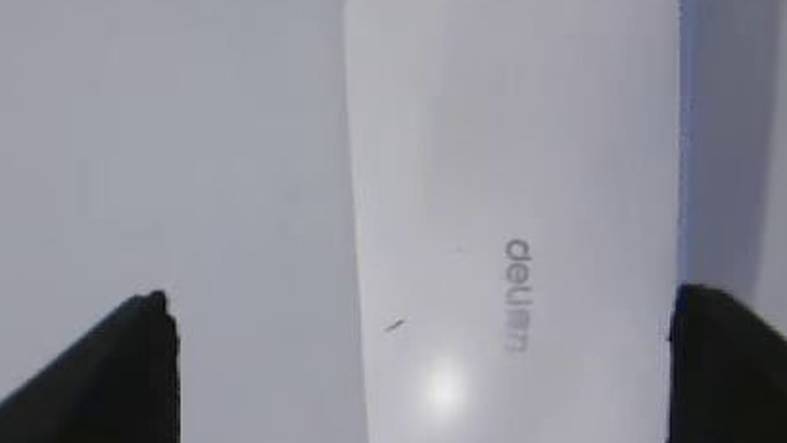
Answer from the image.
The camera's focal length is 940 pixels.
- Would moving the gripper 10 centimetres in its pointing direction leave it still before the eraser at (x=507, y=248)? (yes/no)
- no
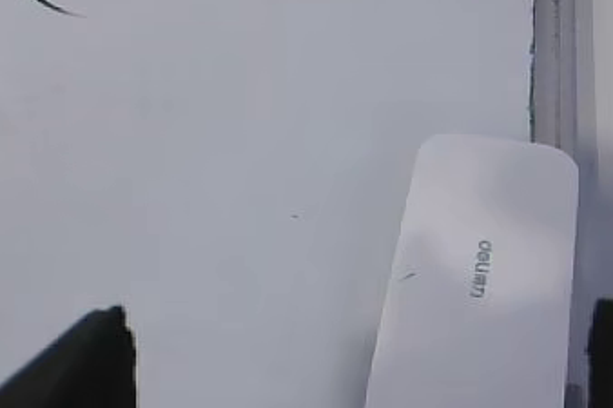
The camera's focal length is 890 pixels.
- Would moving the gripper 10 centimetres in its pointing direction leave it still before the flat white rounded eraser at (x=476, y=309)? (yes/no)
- yes
